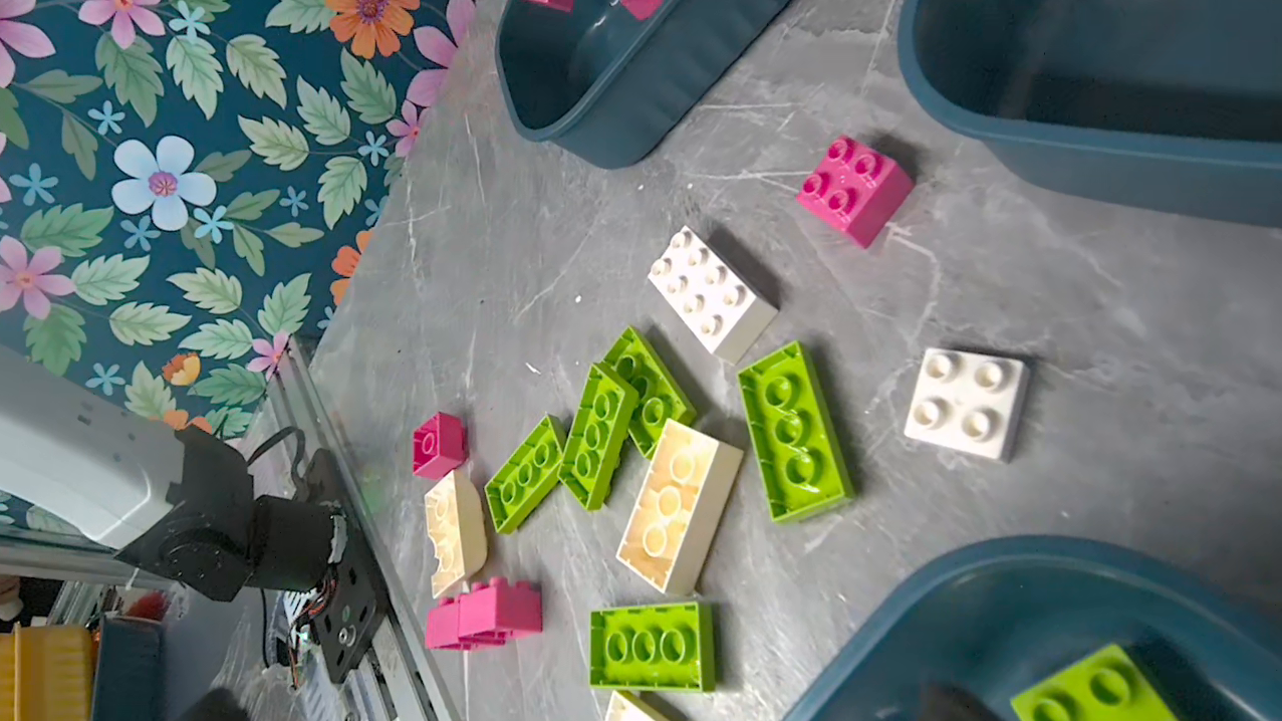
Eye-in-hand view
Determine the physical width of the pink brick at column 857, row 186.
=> Around 0.035 m across.
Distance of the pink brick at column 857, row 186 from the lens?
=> Around 0.274 m.
